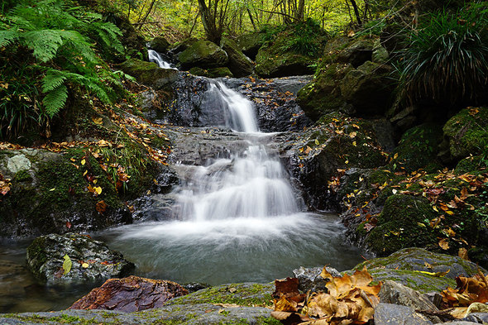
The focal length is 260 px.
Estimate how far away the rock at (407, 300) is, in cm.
104.6
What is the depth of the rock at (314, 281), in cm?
133.9
